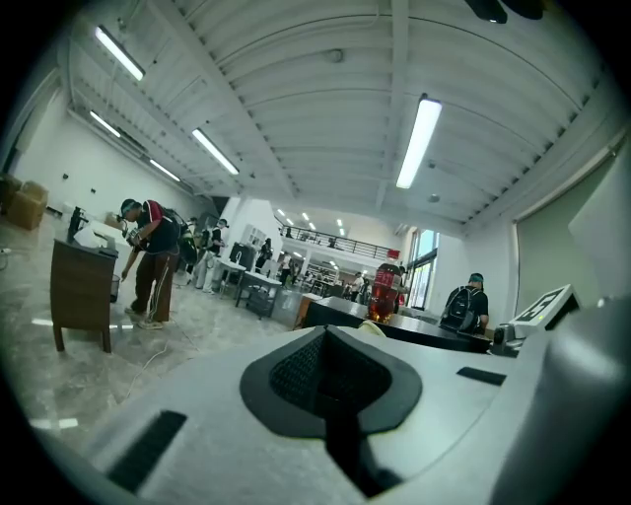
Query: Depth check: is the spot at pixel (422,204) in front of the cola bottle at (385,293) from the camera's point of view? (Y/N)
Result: N
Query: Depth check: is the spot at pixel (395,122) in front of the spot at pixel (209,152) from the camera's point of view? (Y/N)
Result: Y
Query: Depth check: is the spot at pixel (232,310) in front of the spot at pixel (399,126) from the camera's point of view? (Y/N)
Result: N
